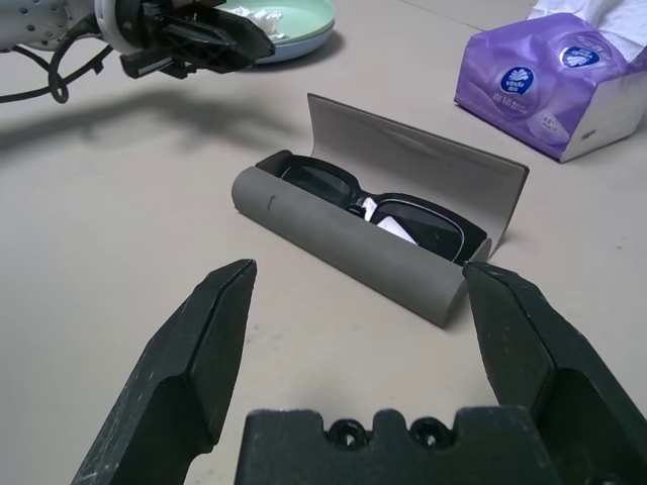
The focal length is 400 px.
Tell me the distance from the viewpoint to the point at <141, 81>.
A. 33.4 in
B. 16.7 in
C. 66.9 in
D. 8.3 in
B
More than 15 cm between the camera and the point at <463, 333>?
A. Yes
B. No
A
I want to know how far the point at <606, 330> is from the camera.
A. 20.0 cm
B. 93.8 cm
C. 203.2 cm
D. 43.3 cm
A
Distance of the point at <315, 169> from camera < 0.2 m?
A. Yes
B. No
B
